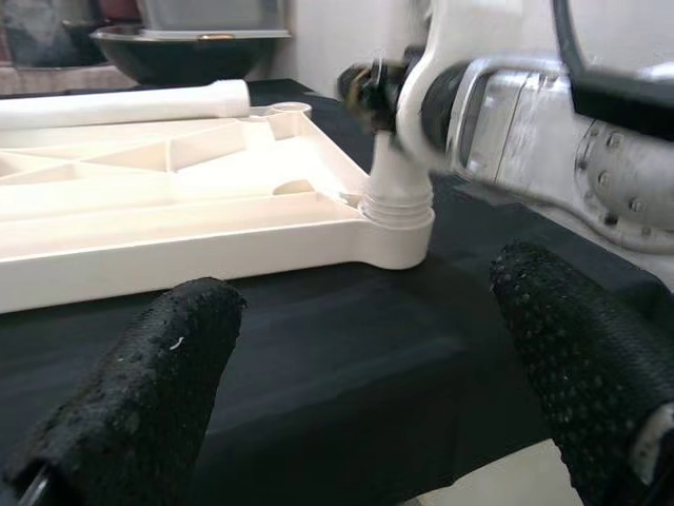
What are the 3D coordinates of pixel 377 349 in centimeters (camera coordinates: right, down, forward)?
(2.0, 5.1, 23.6)

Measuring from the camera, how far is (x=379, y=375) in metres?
0.226

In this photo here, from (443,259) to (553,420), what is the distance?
0.830ft

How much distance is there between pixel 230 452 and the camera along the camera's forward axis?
0.649 feet

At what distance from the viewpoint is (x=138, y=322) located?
73mm

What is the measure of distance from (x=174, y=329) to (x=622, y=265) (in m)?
0.370

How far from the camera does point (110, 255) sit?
0.246m

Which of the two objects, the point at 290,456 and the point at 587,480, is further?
the point at 290,456

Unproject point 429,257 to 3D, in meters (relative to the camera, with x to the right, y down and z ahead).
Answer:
(0.066, 0.002, 0.324)

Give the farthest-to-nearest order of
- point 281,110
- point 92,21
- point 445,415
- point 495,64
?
point 92,21 → point 281,110 → point 445,415 → point 495,64

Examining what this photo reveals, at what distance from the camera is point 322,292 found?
27.6cm

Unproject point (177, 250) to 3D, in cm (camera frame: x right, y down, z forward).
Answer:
(-9.8, -0.3, 25.7)

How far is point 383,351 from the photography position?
236mm

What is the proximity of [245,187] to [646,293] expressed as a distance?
0.331 meters

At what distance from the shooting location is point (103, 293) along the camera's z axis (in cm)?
24.9

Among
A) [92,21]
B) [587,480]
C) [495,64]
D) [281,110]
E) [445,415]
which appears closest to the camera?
[587,480]

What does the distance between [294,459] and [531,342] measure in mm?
167

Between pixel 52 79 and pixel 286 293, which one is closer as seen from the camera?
pixel 286 293

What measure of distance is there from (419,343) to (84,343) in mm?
178

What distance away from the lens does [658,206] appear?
14.4 centimetres

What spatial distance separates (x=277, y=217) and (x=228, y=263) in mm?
56

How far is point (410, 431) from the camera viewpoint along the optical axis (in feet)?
0.814
